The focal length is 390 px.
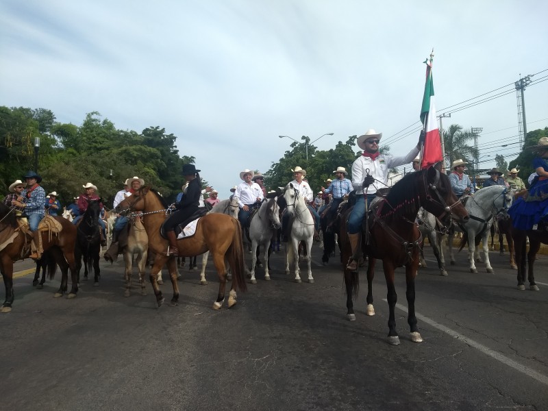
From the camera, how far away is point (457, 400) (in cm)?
358

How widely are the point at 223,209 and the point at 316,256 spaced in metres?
5.40

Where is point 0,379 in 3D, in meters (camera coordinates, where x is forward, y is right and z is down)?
(4.35, -3.07, 1.96)

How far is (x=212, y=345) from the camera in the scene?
17.4ft

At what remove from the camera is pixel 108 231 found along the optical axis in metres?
21.7

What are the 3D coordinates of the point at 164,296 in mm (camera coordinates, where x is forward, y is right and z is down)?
(8578, -2433, 2008)

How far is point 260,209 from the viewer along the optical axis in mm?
10648

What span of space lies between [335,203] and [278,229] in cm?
202

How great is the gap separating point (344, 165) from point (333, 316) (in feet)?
96.0

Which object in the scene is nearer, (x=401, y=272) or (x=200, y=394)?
(x=200, y=394)

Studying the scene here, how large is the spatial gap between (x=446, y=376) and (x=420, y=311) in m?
2.72

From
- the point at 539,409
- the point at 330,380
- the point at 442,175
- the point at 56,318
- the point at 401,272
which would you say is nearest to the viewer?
the point at 539,409

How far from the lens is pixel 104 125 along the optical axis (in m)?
56.6

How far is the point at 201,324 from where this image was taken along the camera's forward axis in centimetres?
636

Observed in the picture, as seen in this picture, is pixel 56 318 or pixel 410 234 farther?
pixel 56 318

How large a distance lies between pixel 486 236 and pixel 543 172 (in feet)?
11.5

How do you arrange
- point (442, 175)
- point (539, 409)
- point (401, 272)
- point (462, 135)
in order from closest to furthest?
point (539, 409), point (442, 175), point (401, 272), point (462, 135)

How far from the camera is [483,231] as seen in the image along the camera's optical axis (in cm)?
1073

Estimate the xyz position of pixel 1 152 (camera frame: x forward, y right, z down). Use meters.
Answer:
(28.52, -20.08, -3.90)

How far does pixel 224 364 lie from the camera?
15.2ft

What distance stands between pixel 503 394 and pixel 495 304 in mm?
3838

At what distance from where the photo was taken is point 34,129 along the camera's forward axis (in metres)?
33.2

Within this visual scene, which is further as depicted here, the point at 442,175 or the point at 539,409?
the point at 442,175
